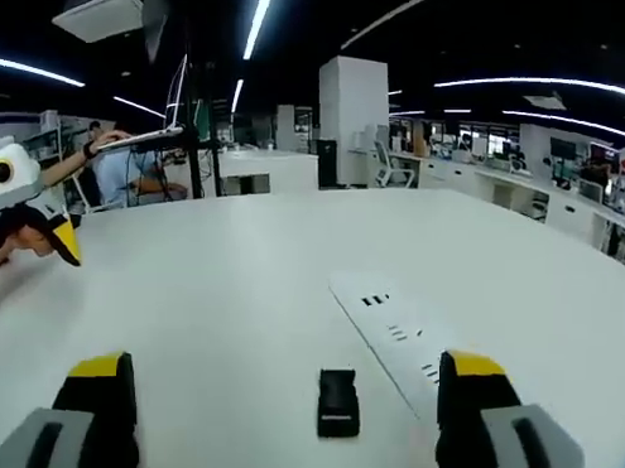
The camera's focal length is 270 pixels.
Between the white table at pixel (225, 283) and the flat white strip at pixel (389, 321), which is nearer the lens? The flat white strip is in front.
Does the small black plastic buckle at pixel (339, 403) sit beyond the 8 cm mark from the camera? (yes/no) yes
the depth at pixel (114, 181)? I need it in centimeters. That's 143.4 cm.
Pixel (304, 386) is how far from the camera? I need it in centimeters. Somewhere near 13.0 cm.
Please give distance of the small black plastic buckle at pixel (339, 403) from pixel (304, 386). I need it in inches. Somewhere around 1.0 in.
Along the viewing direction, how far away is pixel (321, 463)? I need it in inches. It's roughly 3.3 in from the lens.
